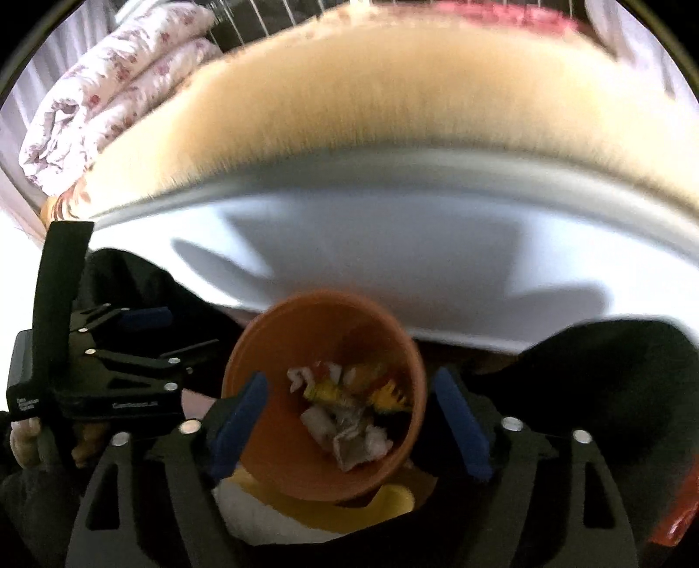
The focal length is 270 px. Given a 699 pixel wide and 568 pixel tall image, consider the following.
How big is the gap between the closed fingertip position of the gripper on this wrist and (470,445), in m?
0.068

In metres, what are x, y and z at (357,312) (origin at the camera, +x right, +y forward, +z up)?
(0.006, 0.337, -0.012)

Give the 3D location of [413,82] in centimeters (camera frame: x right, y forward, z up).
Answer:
(2.5, 8.2, 9.2)

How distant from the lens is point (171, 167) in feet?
0.472

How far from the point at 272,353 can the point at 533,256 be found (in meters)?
0.341

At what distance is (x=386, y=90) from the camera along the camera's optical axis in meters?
0.088

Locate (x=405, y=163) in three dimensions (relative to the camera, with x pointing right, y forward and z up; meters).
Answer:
(0.028, 0.126, 0.073)

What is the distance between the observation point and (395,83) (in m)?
0.085

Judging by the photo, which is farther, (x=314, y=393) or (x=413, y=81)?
(x=314, y=393)

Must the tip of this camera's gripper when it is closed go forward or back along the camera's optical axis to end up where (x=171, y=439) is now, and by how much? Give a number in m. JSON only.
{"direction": "back", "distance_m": 0.068}

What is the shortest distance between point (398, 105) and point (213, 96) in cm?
12.0

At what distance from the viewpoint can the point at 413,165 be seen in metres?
0.126

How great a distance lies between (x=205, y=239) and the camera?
12.62 inches

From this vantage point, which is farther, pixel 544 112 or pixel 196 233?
pixel 196 233

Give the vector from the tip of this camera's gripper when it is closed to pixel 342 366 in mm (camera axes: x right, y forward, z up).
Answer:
(-19, 352, -79)

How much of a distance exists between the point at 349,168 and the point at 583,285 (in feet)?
0.846

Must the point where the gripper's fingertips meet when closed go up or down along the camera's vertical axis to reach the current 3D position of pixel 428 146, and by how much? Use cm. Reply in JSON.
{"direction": "up", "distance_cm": 11.0}

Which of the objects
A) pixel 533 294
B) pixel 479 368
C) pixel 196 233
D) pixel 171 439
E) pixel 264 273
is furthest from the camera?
pixel 479 368

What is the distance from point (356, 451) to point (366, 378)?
0.129 meters

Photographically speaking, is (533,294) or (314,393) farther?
(314,393)

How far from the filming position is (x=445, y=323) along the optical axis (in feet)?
1.289

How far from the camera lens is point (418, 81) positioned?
81mm

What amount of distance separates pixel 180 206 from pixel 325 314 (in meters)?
0.231

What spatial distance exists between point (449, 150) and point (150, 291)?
0.950 feet

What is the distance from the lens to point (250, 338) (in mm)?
319

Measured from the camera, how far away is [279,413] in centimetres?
38.5

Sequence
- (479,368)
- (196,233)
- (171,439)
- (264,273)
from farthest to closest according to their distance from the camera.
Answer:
(479,368)
(264,273)
(196,233)
(171,439)
